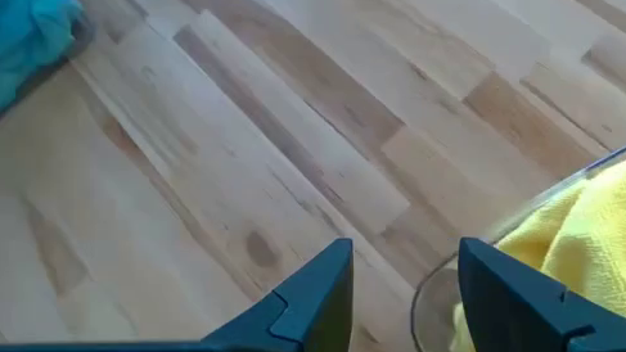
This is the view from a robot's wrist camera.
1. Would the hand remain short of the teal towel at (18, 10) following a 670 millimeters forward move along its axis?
nope
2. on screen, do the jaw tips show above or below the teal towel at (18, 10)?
below
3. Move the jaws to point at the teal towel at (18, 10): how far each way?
320 millimeters to the left / 72 millimeters up
